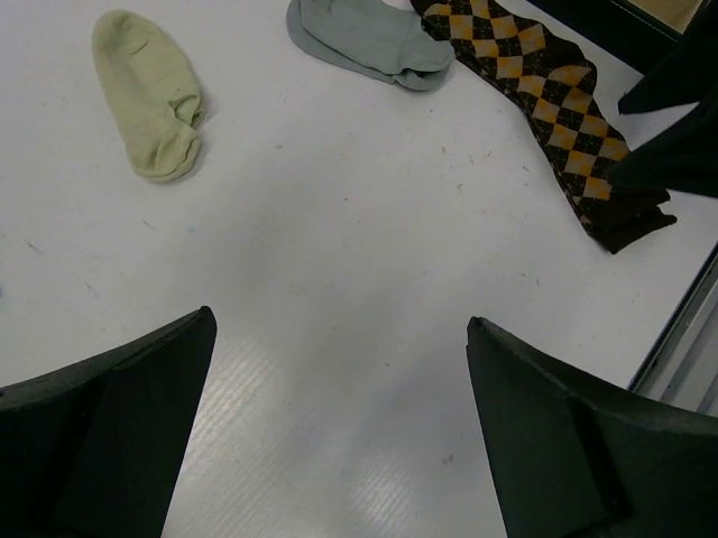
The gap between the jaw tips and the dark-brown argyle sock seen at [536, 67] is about 39.1 centimetres.
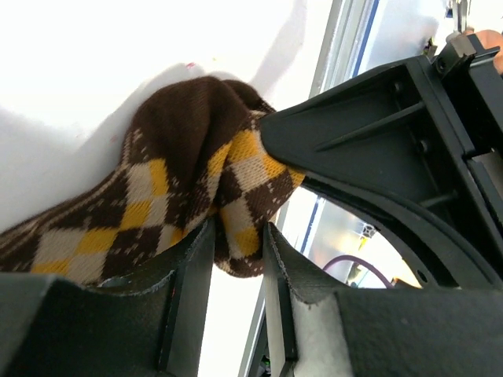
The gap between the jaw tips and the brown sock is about 4.0 centimetres.
